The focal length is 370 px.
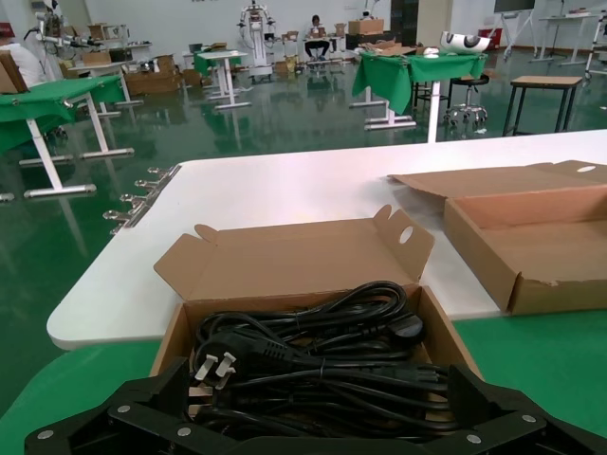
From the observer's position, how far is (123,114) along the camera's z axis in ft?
18.247

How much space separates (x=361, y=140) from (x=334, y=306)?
3.343 meters

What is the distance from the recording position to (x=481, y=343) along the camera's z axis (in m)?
0.362

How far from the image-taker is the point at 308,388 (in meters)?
0.292

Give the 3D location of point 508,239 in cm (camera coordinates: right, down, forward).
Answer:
(28.6, 2.0, 50.8)

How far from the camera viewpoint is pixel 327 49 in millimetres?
6452

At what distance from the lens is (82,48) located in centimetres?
588.5

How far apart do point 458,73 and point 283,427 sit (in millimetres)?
2727

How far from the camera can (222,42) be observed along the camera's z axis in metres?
6.498

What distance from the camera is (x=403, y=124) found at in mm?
3816

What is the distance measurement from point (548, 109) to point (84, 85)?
171.66 inches

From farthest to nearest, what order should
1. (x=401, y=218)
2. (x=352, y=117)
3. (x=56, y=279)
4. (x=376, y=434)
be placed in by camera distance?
(x=352, y=117)
(x=56, y=279)
(x=401, y=218)
(x=376, y=434)

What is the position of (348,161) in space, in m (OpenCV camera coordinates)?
(0.109, -0.144, 0.849)

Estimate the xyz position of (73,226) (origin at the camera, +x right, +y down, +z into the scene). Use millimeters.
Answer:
(-1511, 8, 2452)

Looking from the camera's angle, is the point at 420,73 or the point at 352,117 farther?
the point at 352,117

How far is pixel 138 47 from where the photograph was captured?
644.7 cm

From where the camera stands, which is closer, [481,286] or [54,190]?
[481,286]

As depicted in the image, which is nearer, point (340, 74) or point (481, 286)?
point (481, 286)

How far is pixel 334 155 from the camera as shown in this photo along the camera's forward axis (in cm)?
89.1

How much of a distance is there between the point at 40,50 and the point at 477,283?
6.991 meters

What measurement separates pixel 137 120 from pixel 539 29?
20.424 ft

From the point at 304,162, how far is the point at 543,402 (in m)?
0.659

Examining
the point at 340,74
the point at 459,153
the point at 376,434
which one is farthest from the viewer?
the point at 340,74
